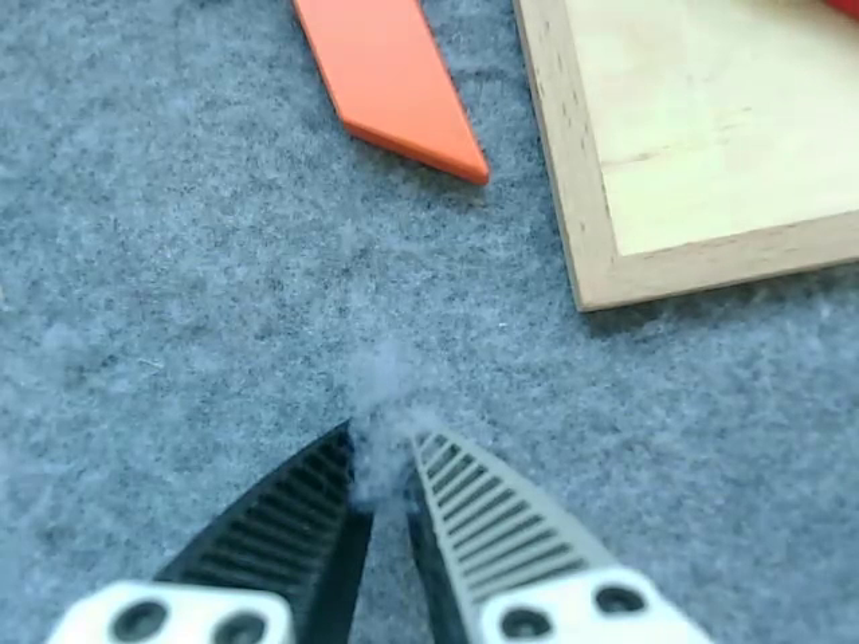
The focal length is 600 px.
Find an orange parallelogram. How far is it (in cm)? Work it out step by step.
Position in the image: (391, 82)
Edges: (337, 113), (446, 68)
Apparent span = sqrt((446 - 337)**2 + (113 - 68)**2) = 118 px
Real span ~ 2.5 cm
Distance = focal length * real span / apparent span = 600 * 2.5 / 118 = 12.7 cm
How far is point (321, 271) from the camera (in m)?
0.136
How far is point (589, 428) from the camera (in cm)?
12.6
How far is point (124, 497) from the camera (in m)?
0.138
